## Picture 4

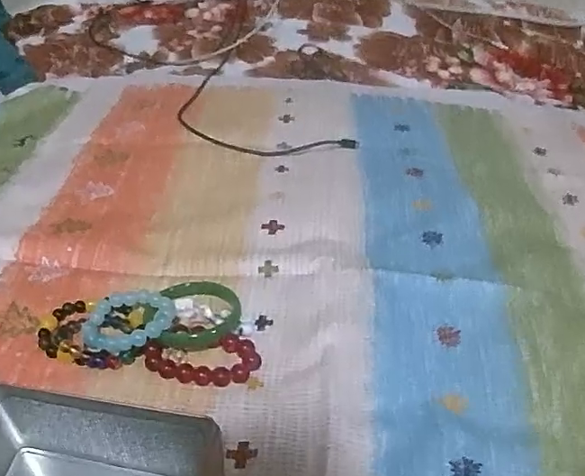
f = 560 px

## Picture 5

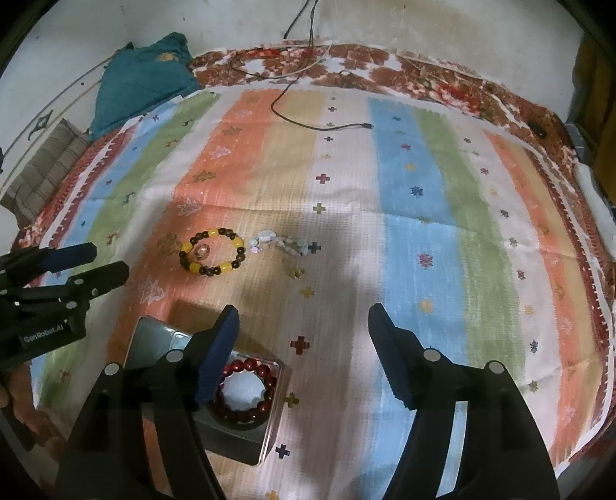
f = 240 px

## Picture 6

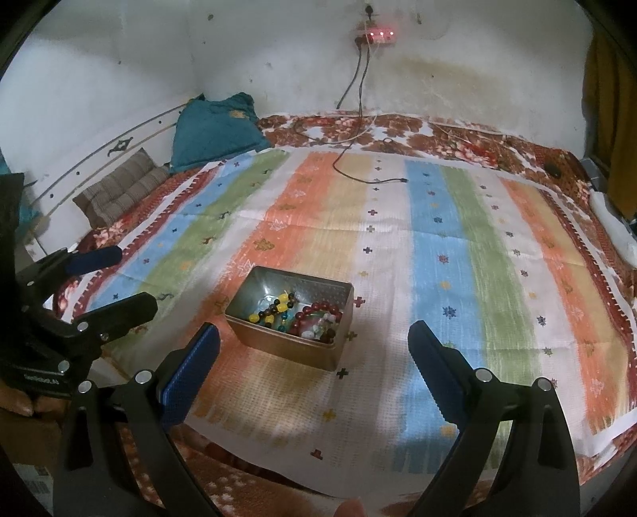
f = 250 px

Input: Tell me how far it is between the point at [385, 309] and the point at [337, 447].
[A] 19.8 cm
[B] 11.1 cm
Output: A
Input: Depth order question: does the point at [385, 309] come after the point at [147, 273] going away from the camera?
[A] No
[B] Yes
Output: A
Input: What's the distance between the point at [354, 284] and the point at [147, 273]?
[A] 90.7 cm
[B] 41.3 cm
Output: B
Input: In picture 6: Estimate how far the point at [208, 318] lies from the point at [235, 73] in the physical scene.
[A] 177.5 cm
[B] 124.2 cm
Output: B
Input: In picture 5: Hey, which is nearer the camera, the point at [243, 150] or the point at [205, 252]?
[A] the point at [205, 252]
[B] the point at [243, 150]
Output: A
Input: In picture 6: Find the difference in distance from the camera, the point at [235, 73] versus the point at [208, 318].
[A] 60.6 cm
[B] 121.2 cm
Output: A
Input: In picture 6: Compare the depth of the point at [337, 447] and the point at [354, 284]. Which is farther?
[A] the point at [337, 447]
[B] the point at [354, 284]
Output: B
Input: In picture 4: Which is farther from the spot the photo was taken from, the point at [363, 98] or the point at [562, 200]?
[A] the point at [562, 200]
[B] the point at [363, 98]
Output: B
